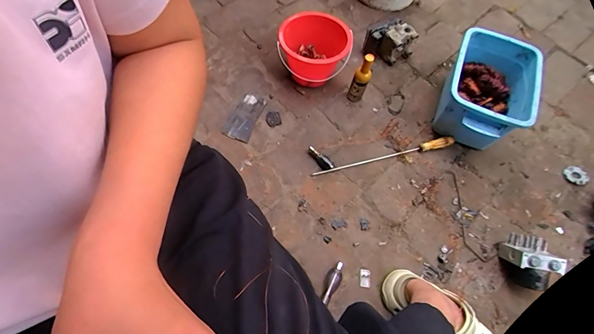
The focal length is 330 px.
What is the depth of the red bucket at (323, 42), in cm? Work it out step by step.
Opposite edges: (276, 45), (353, 45)
Physical size ~ 22.0 cm
Size in the image = 353 - 276 = 77 px
Distance from the camera = focal length * physical size / size in the image = 330 * 22.0 / 77 = 94.3 cm
